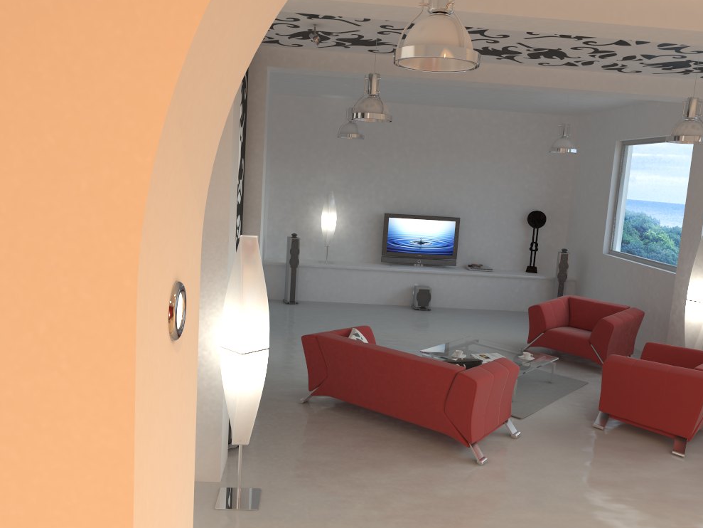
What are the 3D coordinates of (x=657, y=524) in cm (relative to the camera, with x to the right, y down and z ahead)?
(206, 176, 425)

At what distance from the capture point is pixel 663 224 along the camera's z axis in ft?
28.6

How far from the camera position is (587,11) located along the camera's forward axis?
4.16 metres

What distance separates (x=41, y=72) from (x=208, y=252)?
11.4 ft

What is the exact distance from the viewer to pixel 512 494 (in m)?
4.54

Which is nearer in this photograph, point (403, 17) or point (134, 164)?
point (134, 164)

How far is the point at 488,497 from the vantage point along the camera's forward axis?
448cm

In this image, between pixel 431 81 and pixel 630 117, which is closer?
pixel 431 81

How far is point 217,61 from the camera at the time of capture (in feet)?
3.26

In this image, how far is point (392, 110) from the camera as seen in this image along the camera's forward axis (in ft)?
36.5

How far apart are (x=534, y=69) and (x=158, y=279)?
6.77m

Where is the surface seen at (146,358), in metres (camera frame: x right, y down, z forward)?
(-0.30, 0.14, 0.91)

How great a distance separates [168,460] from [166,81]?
66 centimetres

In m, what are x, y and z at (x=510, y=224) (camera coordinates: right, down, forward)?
(2.91, -0.72, 11.57)

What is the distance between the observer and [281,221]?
1130cm

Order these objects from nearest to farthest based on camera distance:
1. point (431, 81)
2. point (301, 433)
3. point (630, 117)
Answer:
point (301, 433) → point (431, 81) → point (630, 117)

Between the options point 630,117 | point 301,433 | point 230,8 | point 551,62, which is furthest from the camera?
point 630,117

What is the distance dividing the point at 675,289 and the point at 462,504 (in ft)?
16.2

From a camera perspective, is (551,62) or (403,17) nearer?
(403,17)

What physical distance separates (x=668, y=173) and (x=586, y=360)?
2848mm

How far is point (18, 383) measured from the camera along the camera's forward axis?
0.85m

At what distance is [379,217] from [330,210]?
0.98 meters

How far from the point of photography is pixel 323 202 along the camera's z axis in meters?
11.3
